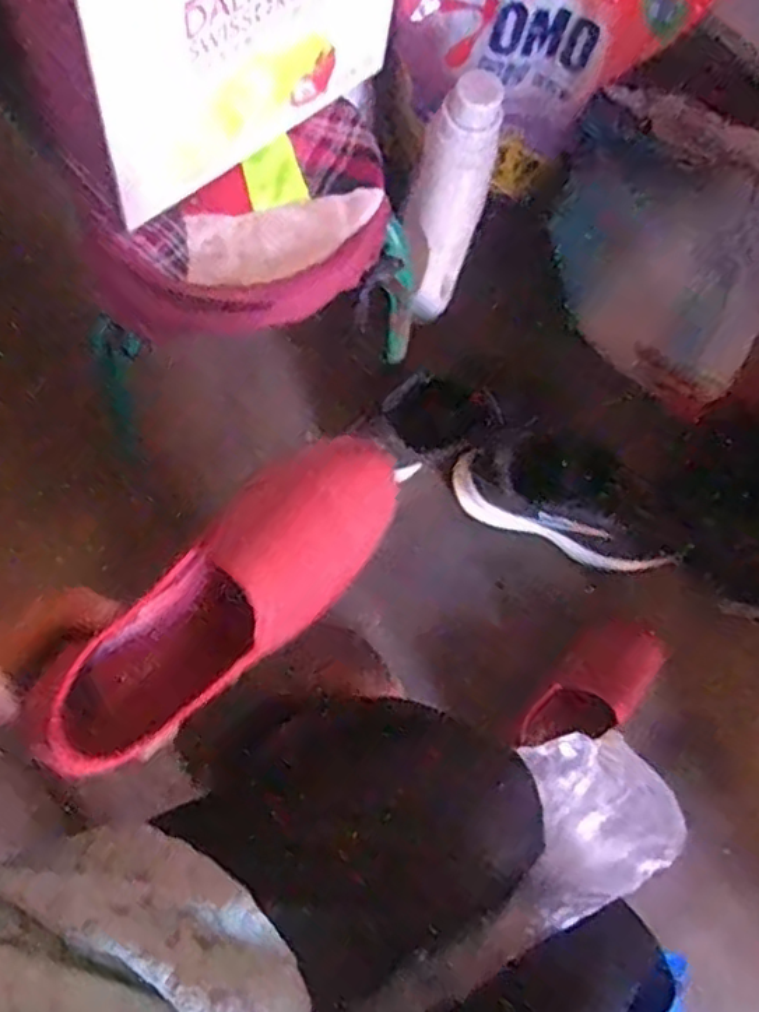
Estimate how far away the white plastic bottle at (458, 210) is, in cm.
83.8
